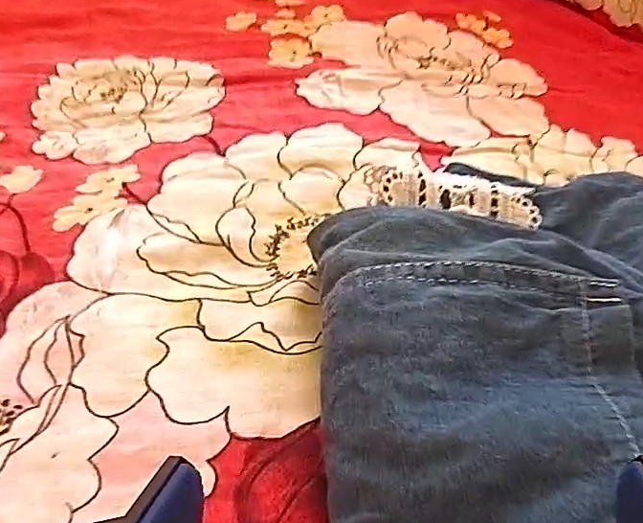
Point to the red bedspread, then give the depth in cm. (118, 17), 38.7 cm
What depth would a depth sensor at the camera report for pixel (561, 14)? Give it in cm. 47.3
